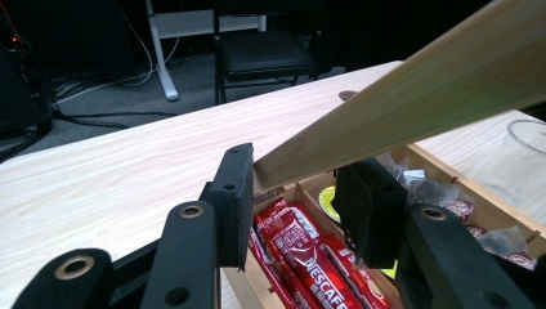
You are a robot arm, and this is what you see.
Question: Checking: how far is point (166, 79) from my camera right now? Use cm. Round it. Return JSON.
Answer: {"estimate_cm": 186}

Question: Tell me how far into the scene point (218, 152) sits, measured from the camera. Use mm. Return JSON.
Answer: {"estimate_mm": 395}

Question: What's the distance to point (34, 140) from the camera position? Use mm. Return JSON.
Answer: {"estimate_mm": 1345}

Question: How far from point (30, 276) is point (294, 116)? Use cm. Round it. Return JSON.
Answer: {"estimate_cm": 38}

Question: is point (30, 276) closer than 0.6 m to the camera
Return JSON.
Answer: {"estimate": true}

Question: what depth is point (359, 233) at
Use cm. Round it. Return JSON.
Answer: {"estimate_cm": 8}

